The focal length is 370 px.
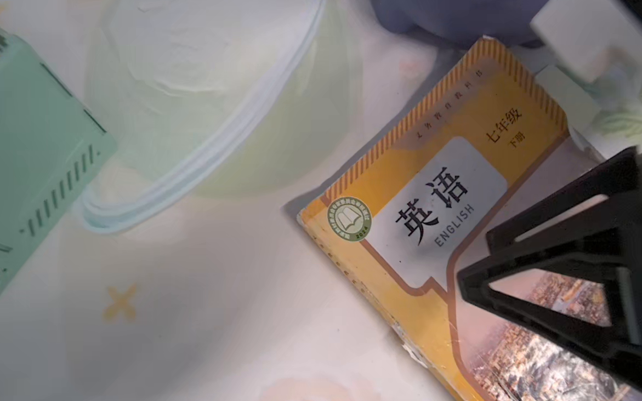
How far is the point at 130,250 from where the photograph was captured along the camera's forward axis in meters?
0.235

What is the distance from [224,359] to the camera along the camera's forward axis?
0.220 m

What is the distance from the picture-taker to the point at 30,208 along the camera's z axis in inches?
8.23

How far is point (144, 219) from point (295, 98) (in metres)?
0.127

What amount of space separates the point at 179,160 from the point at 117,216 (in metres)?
0.051

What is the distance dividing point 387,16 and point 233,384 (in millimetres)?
264

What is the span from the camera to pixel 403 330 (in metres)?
0.226

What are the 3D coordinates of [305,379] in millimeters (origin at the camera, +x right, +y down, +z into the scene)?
(-9, 101, 219)

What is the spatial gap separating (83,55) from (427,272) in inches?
10.94

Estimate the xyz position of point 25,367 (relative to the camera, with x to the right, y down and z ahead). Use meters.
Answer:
(-0.168, 0.089, 0.215)

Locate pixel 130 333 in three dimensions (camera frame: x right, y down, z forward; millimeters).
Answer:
(-113, 74, 222)

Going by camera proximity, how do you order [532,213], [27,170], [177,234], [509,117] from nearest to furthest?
[532,213]
[27,170]
[177,234]
[509,117]

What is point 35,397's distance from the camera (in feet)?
0.690

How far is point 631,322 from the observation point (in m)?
0.116

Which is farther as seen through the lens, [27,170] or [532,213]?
[27,170]

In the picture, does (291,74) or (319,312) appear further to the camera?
(291,74)

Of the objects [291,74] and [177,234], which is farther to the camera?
[291,74]

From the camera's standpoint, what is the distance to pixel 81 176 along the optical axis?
0.760 ft

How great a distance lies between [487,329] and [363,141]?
142 millimetres

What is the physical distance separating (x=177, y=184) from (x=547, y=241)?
215 mm

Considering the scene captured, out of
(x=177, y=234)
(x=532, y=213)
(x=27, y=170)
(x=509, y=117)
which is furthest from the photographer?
(x=509, y=117)

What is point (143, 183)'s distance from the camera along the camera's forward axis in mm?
248

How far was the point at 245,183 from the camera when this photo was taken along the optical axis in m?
0.250
